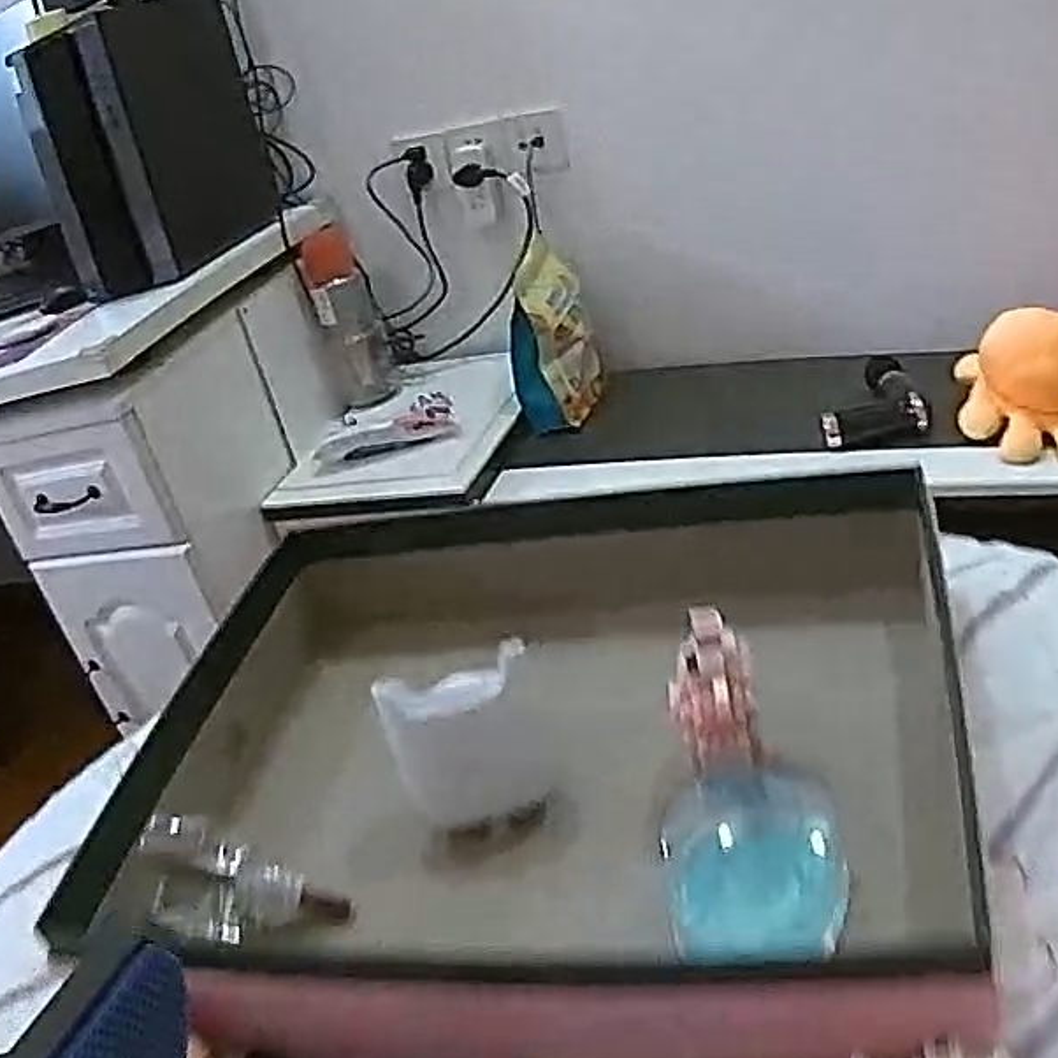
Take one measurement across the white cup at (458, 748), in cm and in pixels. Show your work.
Physical size ≈ 5.4 cm
Endpoints: (396, 768), (548, 720)
Size in pixels = √((548 − 396)² + (768 − 720)²) = 159 px
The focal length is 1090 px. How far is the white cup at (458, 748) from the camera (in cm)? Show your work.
Depth = focal length × physical size / size in pixels = 1090 × 5.4 / 159 = 37.0 cm
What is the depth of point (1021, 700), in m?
0.372
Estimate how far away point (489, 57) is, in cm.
128.5
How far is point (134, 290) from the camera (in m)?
1.229
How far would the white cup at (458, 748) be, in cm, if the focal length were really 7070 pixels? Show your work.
Depth = focal length × physical size / size in pixels = 7070 × 5.4 / 159 = 240.1 cm
